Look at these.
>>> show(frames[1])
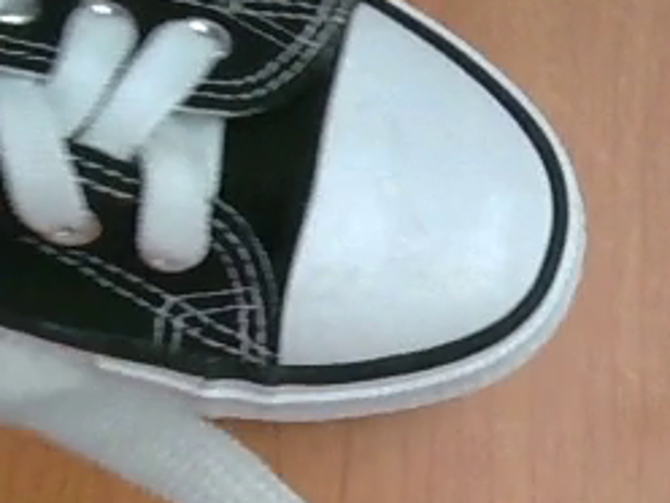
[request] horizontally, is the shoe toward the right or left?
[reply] left
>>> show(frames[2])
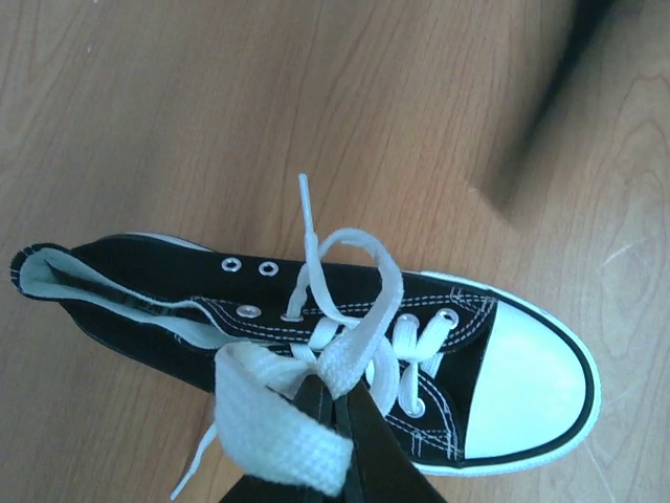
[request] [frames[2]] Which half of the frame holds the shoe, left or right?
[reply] right
